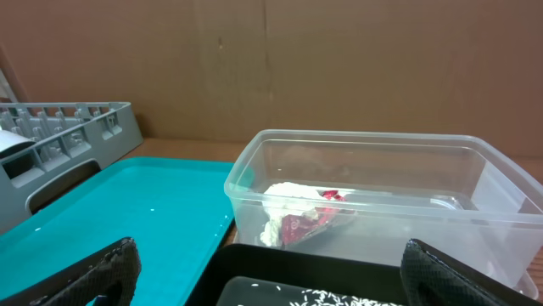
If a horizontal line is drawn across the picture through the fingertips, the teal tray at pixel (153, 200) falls above it.
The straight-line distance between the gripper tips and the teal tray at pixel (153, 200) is 41.2cm.
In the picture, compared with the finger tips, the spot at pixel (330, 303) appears lower.
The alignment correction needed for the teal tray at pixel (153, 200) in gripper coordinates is 19.4cm to the left and 19.2cm down.
